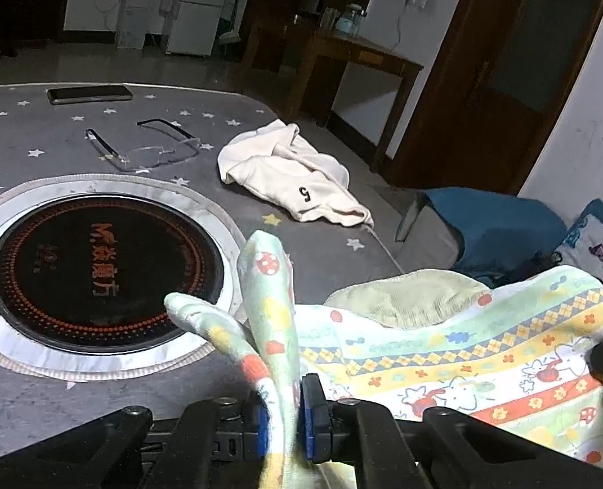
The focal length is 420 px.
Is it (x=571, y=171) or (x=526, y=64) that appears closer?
(x=571, y=171)

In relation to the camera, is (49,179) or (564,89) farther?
(564,89)

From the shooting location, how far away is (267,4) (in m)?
3.977

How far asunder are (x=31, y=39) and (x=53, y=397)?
4.855 meters

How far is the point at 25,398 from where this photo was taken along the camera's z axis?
23.0 centimetres

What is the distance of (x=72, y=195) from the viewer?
439 mm

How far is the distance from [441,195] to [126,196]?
975 millimetres

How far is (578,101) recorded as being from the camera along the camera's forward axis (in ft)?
4.846

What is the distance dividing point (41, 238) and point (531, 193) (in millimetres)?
1921

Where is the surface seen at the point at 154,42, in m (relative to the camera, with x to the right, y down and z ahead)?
(-1.626, -2.329, 4.145)

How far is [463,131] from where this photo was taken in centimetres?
233.3

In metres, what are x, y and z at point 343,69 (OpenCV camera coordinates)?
(0.324, -1.331, 2.966)

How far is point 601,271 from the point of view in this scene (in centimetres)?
119.8

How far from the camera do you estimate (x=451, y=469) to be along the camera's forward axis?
0.219ft

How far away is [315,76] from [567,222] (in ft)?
7.745

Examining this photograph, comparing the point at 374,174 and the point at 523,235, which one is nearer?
the point at 523,235

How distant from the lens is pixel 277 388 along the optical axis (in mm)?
126

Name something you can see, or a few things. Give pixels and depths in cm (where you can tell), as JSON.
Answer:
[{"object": "round black cooktop", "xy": [103, 275], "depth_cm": 35.8}, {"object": "cream garment", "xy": [301, 179], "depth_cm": 55.5}, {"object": "pale green patterned garment", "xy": [469, 365]}, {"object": "phone", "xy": [89, 94], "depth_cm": 69.5}]
